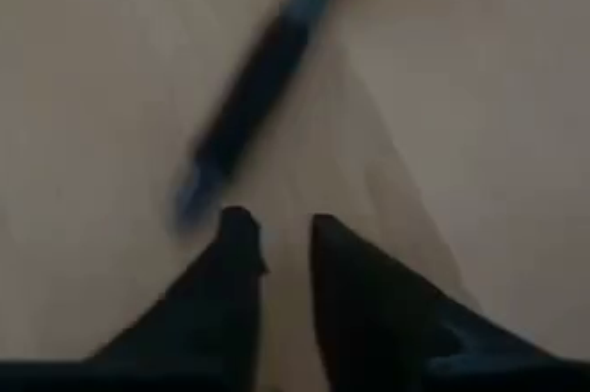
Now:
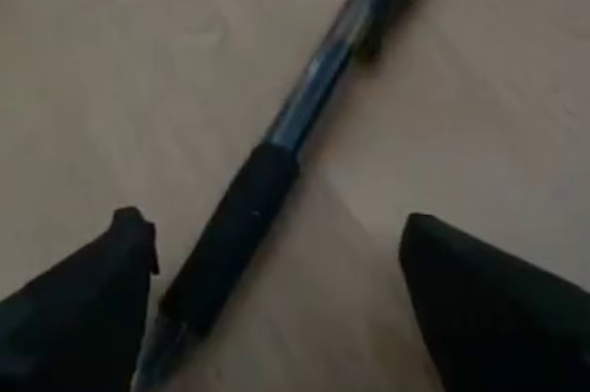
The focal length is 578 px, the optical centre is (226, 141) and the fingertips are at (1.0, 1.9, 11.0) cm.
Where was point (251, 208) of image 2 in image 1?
[268, 73]
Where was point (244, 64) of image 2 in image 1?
out of view
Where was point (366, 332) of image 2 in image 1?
[362, 177]
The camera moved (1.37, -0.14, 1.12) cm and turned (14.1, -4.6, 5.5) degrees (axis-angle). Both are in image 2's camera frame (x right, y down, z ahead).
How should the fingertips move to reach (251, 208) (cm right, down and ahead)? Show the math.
Match in image 1: (268, 73)
Lens distortion: small
With the camera's turn undone = (268, 73) rotated by (-14.1, 4.6, -5.5) degrees = (315, 210)
Parallax in x = 315 - 251 = 64 px
Pixels from centre = 315 - 226 = 89 px
Depth = (focal length * move right - pixels from centre * move ahead) / parallax = (578 * 1.37 - 89 * 1.12) / 64 = (791.86 - 99.68) / 64 = 692.18 / 64 = 10.8 cm
Right of the camera = (x - centre x) * depth / focal length = (251 - 226) * 10.8 / 578 = 0.5 cm
Down from the camera = (y - centre y) * depth / focal length = (208 - 141) * 10.8 / 578 = 1.3 cm
Offset = (right, down, depth) - fingertips = (0.5, 1.3, 10.8) - (1.0, 1.9, 11.0) = (-0.5, -0.6, -0.2) cm
If I closed now, would that point be between the fingertips? yes
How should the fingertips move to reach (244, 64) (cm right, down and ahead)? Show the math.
Match in image 1: out of view, so can't triangulate
Estimated depth ~ 13.4 cm
Right of the camera = (x - centre x) * depth / focal length = (244 - 226) * 13.4 / 578 = 0.4 cm
Down from the camera = (y - centre y) * depth / focal length = (64 - 141) * 13.4 / 578 = -1.8 cm
Offset = (right, down, depth) - fingertips = (0.4, -1.8, 13.4) - (1.0, 1.9, 11.0) = (-0.6, -3.7, 2.4) cm
If I closed now, would that point be between the fingertips? no
